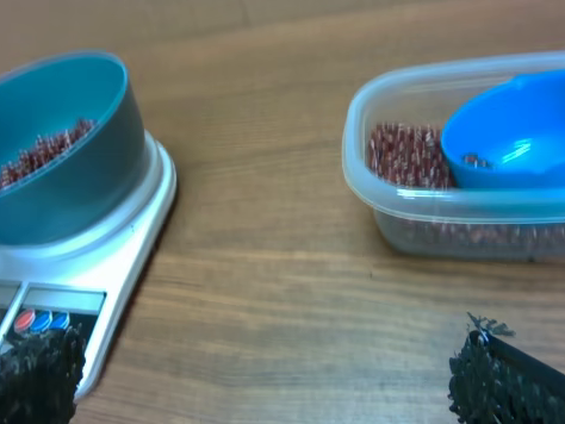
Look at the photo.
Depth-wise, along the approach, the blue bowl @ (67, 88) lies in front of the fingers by 26.7 cm.
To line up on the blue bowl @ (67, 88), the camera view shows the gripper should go up.
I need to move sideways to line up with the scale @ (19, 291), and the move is 17.9 cm to the left.
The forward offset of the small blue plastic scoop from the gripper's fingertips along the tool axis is 15.8 cm.
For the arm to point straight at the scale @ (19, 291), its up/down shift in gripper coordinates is 9.3 cm down.
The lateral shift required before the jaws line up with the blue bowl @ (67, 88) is 17.9 cm to the left.
